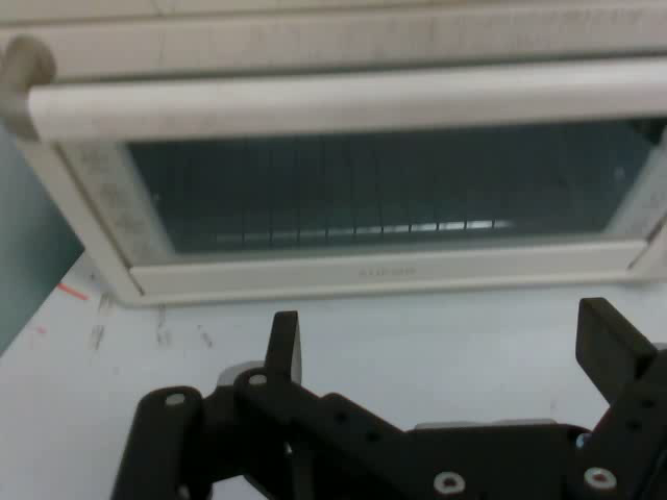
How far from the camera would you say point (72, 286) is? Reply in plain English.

Measured from the camera, point (72, 286) is 57.7 centimeters away.

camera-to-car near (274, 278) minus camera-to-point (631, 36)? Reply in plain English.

I don't see the car anywhere in the frame.

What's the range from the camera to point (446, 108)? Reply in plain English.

The camera is separated from point (446, 108) by 28.1 centimeters.

